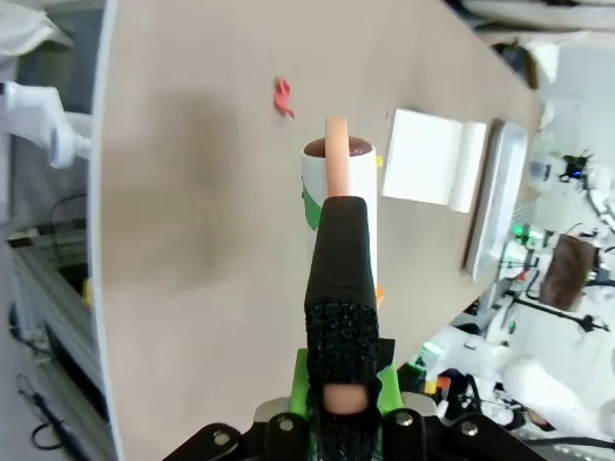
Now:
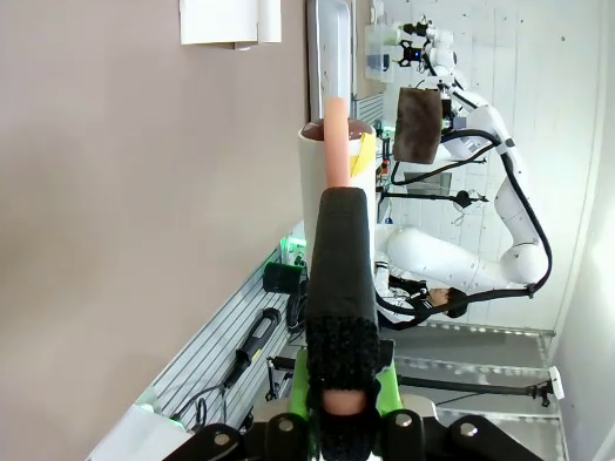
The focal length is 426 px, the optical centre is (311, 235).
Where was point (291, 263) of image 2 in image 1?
[412, 363]
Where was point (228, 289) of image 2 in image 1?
hidden
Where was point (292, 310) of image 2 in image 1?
hidden
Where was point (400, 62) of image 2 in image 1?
[561, 177]
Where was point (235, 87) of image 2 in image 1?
[414, 227]
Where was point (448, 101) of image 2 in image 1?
[599, 248]
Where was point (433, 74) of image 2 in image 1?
[589, 198]
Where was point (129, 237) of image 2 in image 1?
hidden
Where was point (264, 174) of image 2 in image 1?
[417, 301]
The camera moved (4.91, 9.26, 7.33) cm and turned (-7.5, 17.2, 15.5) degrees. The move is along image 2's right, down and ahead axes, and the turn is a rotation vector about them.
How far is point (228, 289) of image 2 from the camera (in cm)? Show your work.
In image 1: hidden, so can't triangulate
Estimated depth ≈ 58.4 cm
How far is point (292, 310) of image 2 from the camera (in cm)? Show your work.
In image 1: hidden, so can't triangulate
Estimated depth ≈ 127.0 cm
